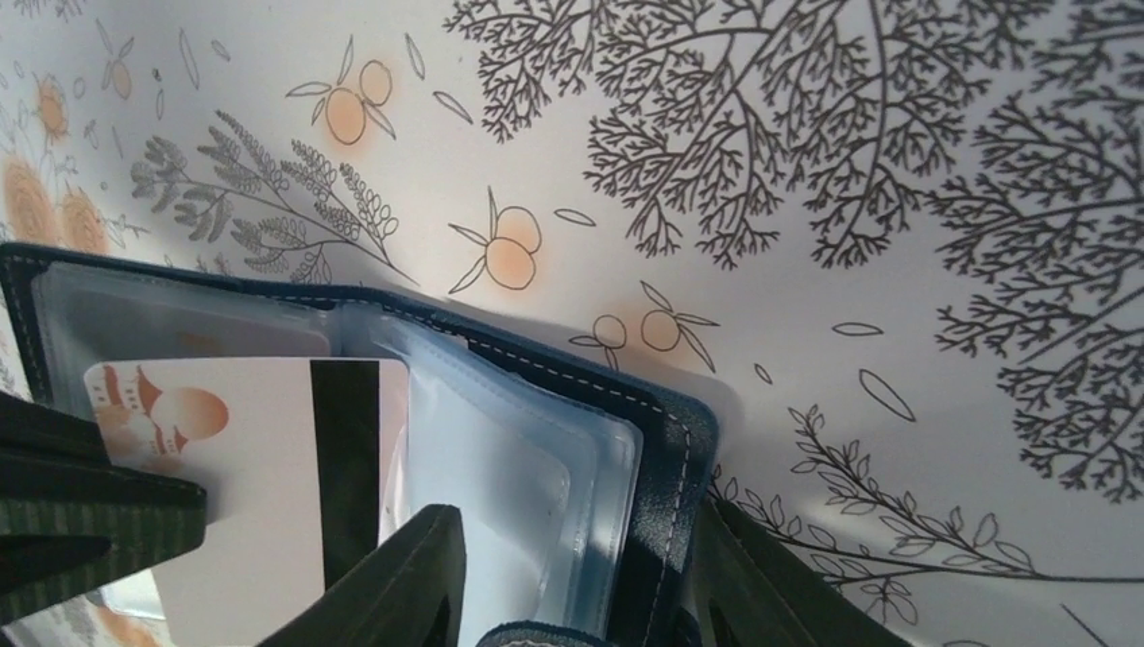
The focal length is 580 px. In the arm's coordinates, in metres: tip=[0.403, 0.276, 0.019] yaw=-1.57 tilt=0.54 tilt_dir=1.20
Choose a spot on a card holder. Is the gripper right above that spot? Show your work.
Card holder: pixel (673, 421)
Going straight down, the gripper lands at: (596, 524)
Offset right in the picture ~ 0.011 m
Offset up in the picture ~ 0.019 m
Picture right, in the arm's axes = (cos(yaw), sin(yaw)) = (cos(-1.57), sin(-1.57)) = (0.001, -1.000)
Picture up, in the arm's axes = (-sin(yaw), cos(yaw)) = (1.000, 0.001)
Move = offset right * picture right + offset up * picture up = 0.011 * (0.001, -1.000) + 0.019 * (1.000, 0.001) = (0.019, -0.011) m
New position = tip + move = (0.403, 0.276) + (0.019, -0.011) = (0.422, 0.265) m
Length of the move = sqrt(0.019**2 + (-0.011)**2) = 0.022 m
Lined up (within 0.02 m)? 0.022 >= 0.02, so no
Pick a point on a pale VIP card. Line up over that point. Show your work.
Pale VIP card: pixel (204, 418)
Going straight down, the gripper lands at: (596, 524)
Offset right in the picture ~ -0.074 m
Offset up in the picture ~ 0.013 m
Picture right, in the arm's axes = (cos(yaw), sin(yaw)) = (cos(-1.57), sin(-1.57)) = (0.001, -1.000)
Picture up, in the arm's axes = (-sin(yaw), cos(yaw)) = (1.000, 0.001)
Move = offset right * picture right + offset up * picture up = -0.074 * (0.001, -1.000) + 0.013 * (1.000, 0.001) = (0.013, 0.074) m
New position = tip + move = (0.403, 0.276) + (0.013, 0.074) = (0.416, 0.350) m
Length of the move = sqrt(0.013**2 + 0.074**2) = 0.075 m
Already lined up (within 0.02 m)? 0.075 >= 0.02, so no
